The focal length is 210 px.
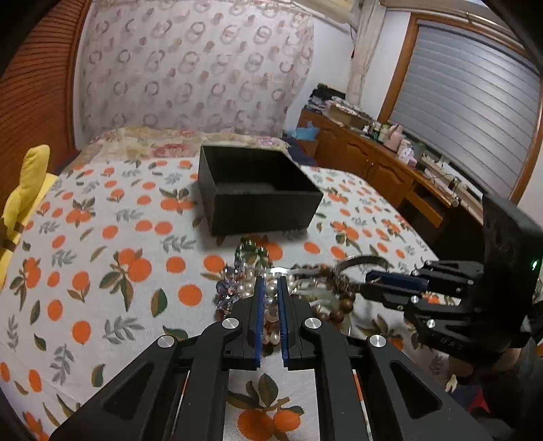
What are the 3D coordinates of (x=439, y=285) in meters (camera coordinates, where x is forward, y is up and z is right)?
(0.144, -0.051, 0.158)

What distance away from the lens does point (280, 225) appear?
0.250m

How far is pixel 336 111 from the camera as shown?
5.469ft

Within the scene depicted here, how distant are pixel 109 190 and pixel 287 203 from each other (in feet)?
0.815

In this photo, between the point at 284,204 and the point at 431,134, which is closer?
the point at 284,204

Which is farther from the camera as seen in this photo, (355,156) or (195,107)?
(195,107)

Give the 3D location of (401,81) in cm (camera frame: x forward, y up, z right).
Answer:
(133.6, 145.1, 126.7)

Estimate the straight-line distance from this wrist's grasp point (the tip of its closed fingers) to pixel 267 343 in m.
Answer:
0.058

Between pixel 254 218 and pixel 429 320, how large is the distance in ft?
0.628

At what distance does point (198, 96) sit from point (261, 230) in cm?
199.1

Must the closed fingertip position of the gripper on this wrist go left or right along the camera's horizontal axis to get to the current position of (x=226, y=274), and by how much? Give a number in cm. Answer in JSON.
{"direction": "left", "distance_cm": 3.9}

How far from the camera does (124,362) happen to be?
10.0 cm

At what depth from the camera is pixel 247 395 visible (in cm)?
11.4

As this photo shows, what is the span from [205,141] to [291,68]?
1.378 metres

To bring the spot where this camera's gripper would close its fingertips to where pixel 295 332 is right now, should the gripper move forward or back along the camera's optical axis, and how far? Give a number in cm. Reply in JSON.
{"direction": "back", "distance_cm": 5.4}

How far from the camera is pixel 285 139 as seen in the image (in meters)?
1.541

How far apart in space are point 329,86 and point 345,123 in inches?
24.59

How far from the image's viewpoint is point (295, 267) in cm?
21.8

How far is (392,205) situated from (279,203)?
54.77 inches

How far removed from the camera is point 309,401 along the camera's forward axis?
0.387 ft

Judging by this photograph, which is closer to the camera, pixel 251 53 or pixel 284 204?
pixel 284 204

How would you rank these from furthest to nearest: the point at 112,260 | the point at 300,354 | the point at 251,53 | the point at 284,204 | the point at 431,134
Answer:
the point at 251,53
the point at 431,134
the point at 284,204
the point at 112,260
the point at 300,354

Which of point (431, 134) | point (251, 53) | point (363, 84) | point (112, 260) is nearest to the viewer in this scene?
point (112, 260)

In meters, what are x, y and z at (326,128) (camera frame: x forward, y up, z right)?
(1.797, 0.993, 0.537)

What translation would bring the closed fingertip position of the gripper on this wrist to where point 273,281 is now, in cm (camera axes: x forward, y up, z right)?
(1.6, -0.1, 0.1)

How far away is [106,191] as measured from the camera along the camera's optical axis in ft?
0.732

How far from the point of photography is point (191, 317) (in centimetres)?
14.9
